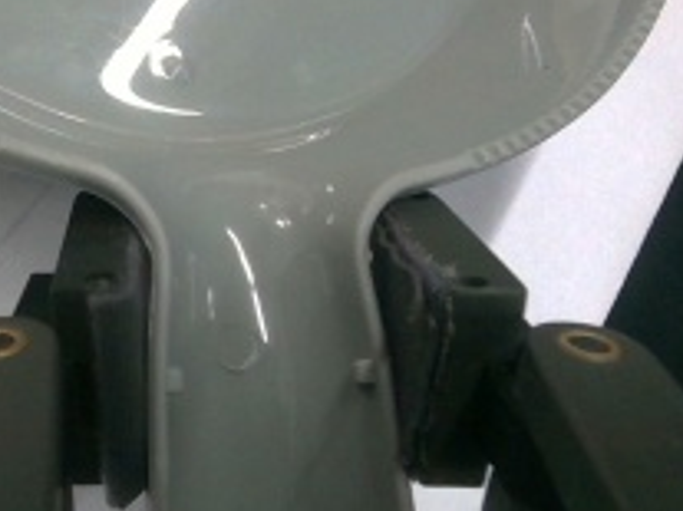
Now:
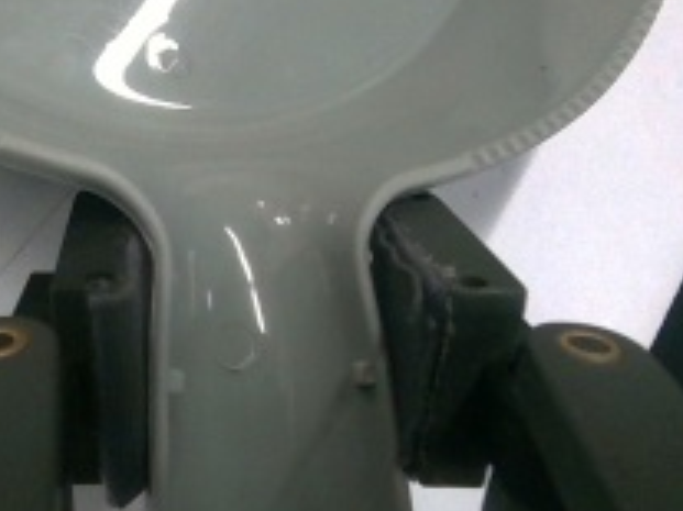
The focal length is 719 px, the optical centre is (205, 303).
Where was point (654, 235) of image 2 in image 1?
[613, 202]
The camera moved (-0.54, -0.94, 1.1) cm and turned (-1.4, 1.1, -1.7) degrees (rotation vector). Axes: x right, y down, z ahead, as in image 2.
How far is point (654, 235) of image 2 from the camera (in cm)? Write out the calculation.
In image 1: (613, 202)
Lens distortion: small
Corrected for the turn = (613, 202) rotated by (1.4, -1.1, 1.7) degrees = (599, 197)
Shift in x = 599 - 654 = -55 px
Pixels from centre = 599 - 205 = 394 px
Depth = (focal length * move right - pixels from centre * move ahead) / shift = (719 * (-0.54) - 394 * 1.1) / (-55) = (-388.26 - 433.4) / (-55) = -821.66 / (-55) = 14.9 cm
